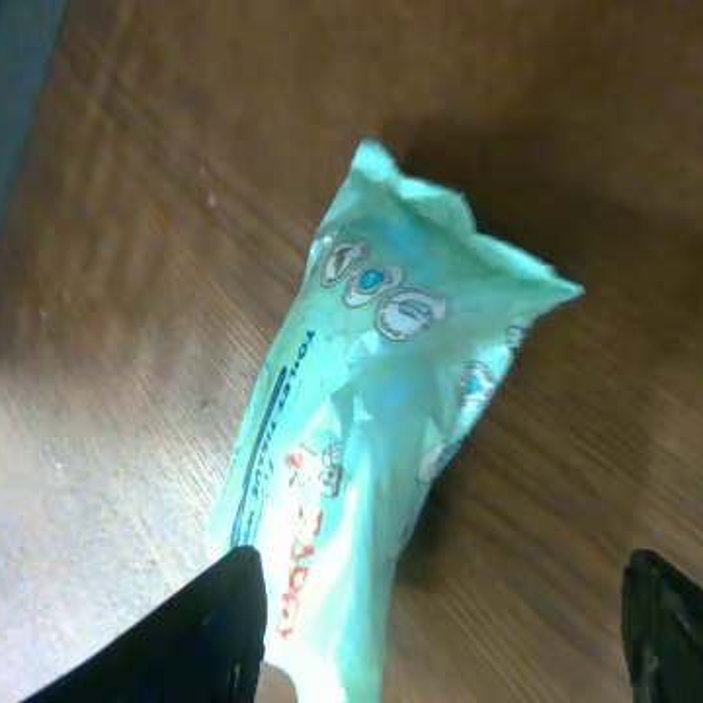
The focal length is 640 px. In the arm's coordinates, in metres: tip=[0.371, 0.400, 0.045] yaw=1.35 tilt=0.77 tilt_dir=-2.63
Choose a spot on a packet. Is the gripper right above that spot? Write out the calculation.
Packet: pixel (368, 440)
Spot straight below the gripper: (571, 531)
Gap right in the picture ~ -0.026 m
Gap up in the picture ~ 0.020 m
Picture right, in the arm's axes = (cos(yaw), sin(yaw)) = (cos(1.35), sin(1.35)) = (0.219, 0.976)
Picture up, in the arm's axes = (-sin(yaw), cos(yaw)) = (-0.976, 0.219)
Move = gap right * picture right + gap up * picture up = -0.026 * (0.219, 0.976) + 0.020 * (-0.976, 0.219) = (-0.025, -0.021) m
New position = tip + move = (0.371, 0.400) + (-0.025, -0.021) = (0.346, 0.379) m
Distance to move = sqrt((-0.025)**2 + (-0.021)**2) = 0.033 m
Lined up (within 0.02 m)? 0.033 >= 0.02, so no
